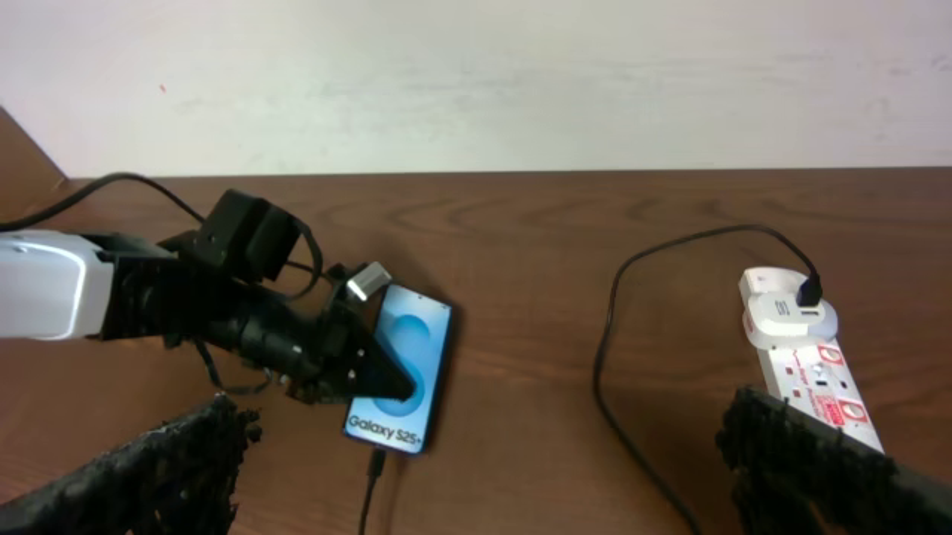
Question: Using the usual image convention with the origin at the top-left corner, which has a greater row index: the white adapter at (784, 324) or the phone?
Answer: The phone.

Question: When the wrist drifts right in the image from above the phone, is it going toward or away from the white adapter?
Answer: Toward.

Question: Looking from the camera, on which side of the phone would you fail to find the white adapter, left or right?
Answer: Left.

